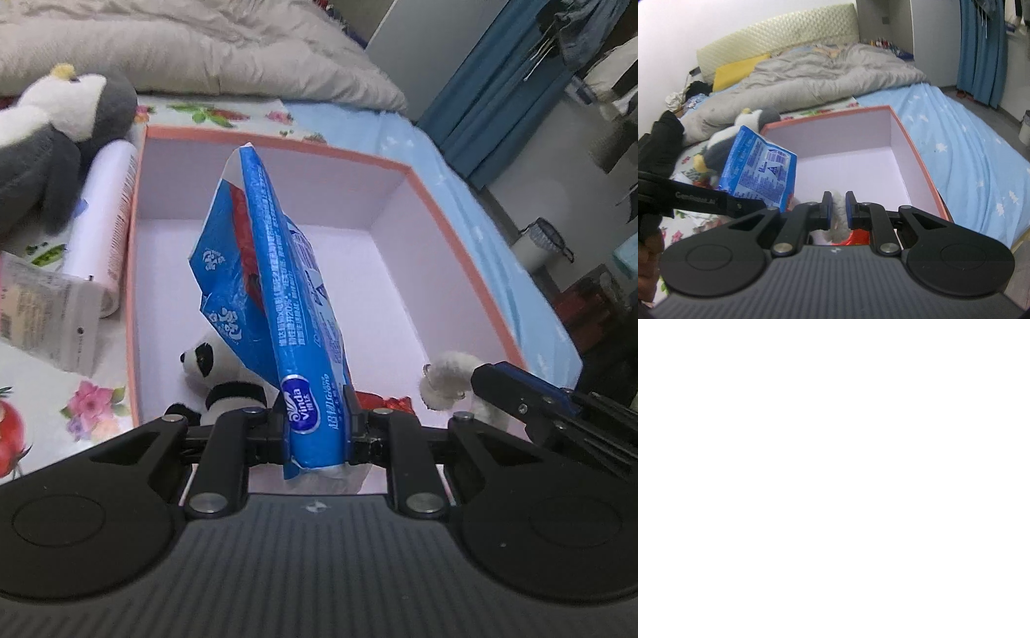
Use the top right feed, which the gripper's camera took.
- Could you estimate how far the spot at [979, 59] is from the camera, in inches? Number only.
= 53.2
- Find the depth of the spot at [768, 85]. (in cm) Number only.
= 87.7
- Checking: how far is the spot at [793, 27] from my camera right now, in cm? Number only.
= 152.7
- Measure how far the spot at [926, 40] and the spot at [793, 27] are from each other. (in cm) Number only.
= 139.6
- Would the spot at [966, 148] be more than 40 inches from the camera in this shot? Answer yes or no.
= no
